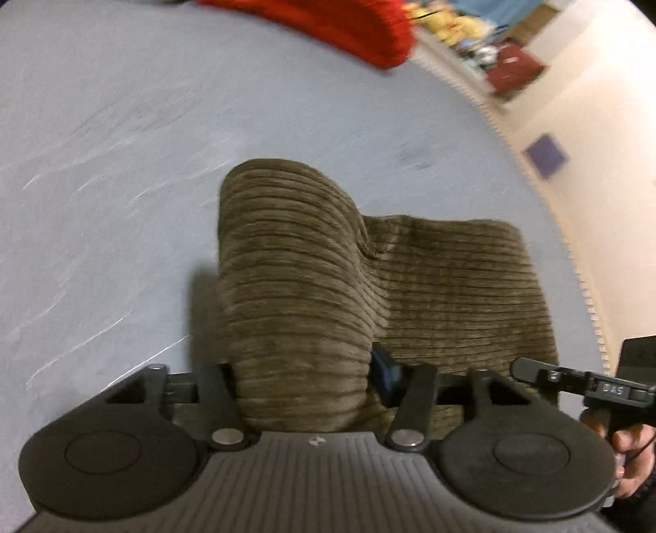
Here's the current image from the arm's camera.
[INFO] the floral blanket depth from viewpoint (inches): Can't see any floral blanket
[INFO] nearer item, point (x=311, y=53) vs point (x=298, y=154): point (x=298, y=154)
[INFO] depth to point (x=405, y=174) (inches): 17.8
